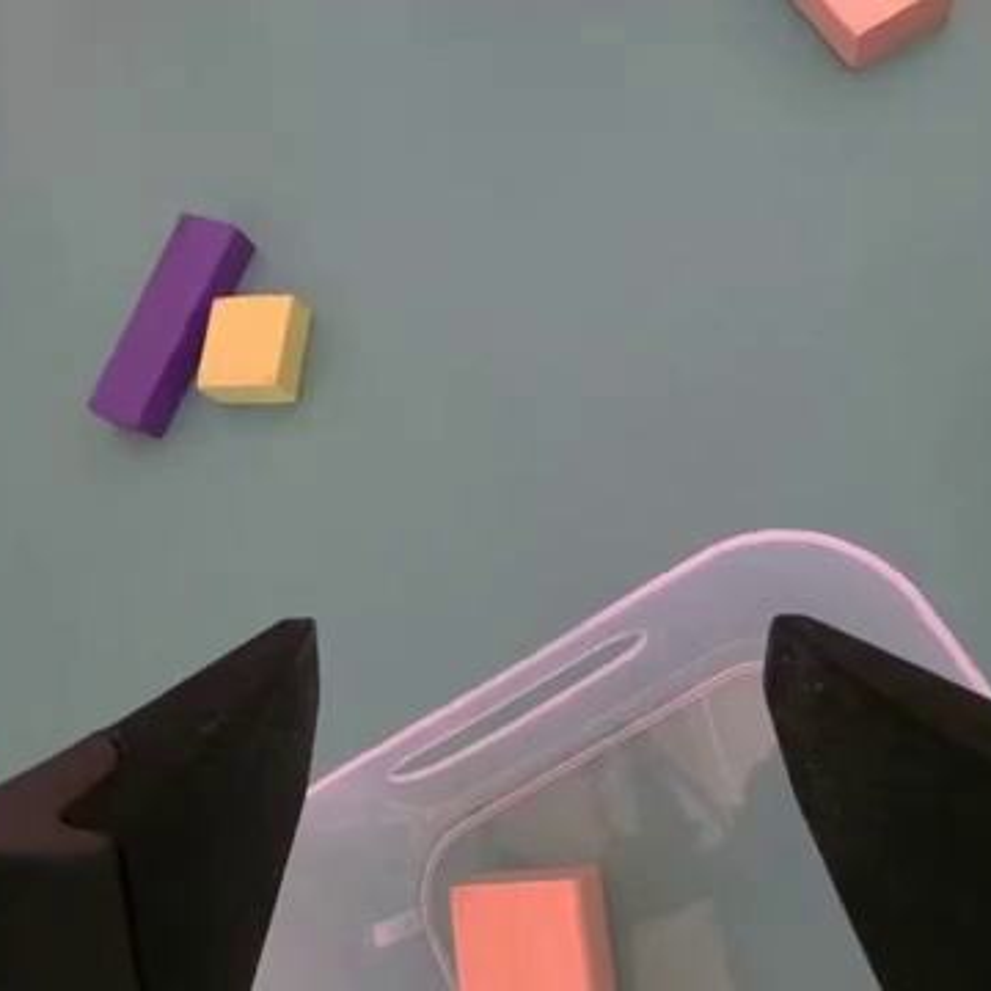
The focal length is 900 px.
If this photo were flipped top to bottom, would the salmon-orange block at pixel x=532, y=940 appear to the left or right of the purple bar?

right

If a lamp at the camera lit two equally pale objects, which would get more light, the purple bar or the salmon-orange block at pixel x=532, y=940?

the salmon-orange block

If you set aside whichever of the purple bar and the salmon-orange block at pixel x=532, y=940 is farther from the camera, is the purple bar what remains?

no

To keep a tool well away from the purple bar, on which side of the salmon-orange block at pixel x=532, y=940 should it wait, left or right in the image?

right

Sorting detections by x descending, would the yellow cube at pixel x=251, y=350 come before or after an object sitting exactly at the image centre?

after

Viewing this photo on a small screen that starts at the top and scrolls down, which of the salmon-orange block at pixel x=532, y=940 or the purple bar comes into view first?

the purple bar

